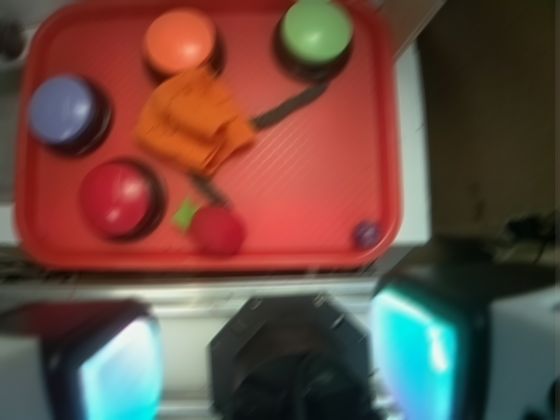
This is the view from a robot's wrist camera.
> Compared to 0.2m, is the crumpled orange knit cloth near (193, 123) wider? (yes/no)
No.
